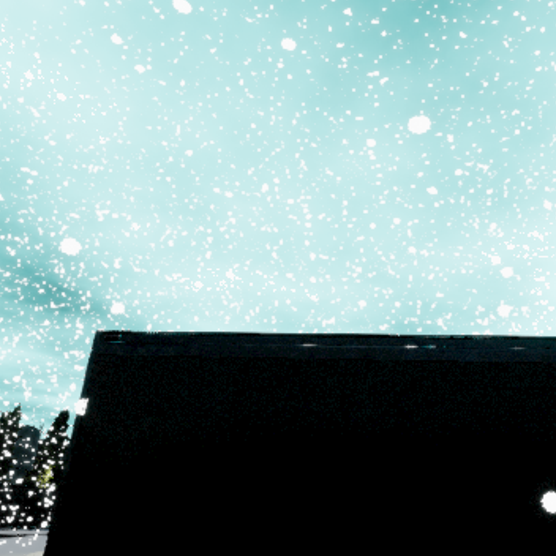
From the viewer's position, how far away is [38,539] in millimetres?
41019

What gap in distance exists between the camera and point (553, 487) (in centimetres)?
329

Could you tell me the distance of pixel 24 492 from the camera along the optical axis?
176ft

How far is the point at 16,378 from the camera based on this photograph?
1523 centimetres

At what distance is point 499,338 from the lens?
3940 millimetres
